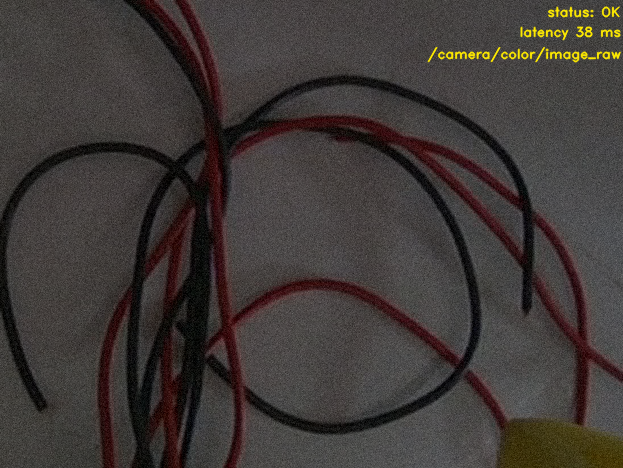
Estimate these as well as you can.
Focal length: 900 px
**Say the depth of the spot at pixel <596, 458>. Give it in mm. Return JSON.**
{"result_mm": 86}

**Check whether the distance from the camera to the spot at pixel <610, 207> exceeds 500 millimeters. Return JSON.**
{"result": false}

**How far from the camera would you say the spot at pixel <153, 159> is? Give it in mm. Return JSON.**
{"result_mm": 272}

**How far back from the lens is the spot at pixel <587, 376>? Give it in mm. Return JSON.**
{"result_mm": 311}

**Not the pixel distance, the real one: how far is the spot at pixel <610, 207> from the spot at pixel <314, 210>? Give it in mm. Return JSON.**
{"result_mm": 108}

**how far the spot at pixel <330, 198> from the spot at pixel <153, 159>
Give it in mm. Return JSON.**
{"result_mm": 59}

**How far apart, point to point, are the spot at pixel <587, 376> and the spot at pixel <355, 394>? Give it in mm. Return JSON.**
{"result_mm": 81}

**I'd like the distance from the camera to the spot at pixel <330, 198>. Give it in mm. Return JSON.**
{"result_mm": 292}

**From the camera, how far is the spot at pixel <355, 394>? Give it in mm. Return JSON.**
{"result_mm": 287}

